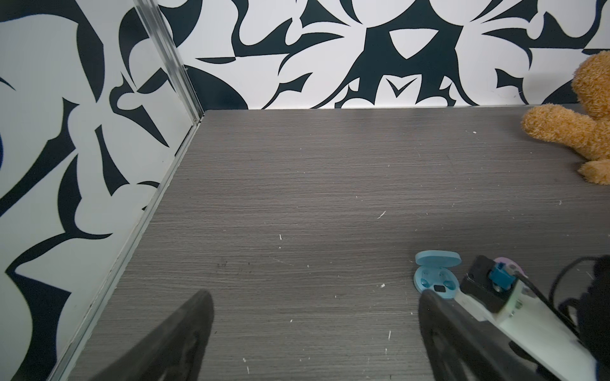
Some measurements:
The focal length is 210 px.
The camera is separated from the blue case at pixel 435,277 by twelve inches.
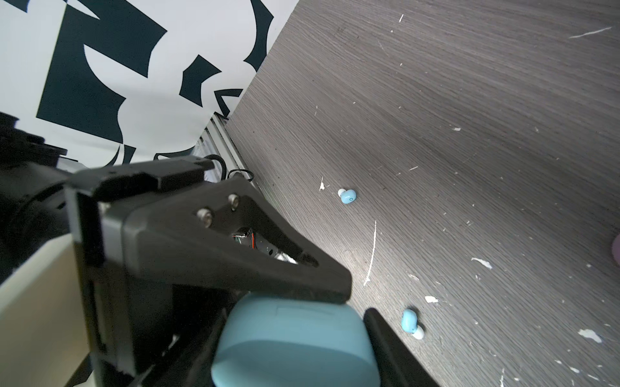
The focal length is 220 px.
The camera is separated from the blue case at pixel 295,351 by three inches.
